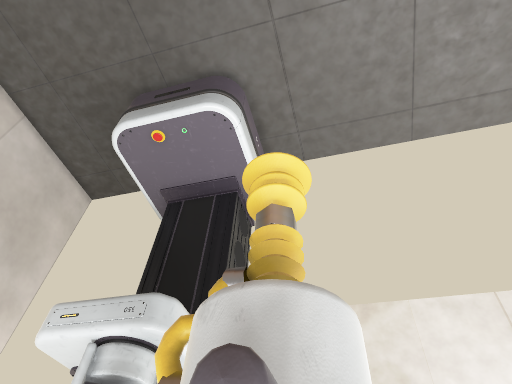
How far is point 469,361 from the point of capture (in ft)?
6.198

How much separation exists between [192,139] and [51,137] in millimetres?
763

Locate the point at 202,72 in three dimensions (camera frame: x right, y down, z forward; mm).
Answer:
(-200, -446, 1292)

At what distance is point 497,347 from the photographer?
6.240 ft

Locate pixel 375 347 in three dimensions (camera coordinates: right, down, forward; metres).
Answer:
(0.716, 0.932, 2.072)

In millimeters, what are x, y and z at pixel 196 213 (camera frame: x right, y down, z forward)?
(-222, 80, 1288)

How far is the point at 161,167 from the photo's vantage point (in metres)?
1.284

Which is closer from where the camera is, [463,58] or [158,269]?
[158,269]

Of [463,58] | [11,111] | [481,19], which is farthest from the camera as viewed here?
[11,111]

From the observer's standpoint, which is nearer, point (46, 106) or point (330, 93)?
point (330, 93)

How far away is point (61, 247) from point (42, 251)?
0.103 m

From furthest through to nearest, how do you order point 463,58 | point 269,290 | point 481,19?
point 463,58 → point 481,19 → point 269,290

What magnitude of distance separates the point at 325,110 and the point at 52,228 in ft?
4.139

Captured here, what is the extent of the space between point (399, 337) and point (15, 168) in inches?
85.66

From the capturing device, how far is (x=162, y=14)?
3.820 ft

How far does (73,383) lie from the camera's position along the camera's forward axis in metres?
0.666

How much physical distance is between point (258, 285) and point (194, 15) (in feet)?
4.159

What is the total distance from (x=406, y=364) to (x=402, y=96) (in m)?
1.519

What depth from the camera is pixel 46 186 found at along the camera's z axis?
150.7cm

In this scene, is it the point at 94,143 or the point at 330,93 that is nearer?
the point at 330,93

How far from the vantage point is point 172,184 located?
1.338m

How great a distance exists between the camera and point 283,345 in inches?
2.39

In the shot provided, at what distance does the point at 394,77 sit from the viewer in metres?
1.266
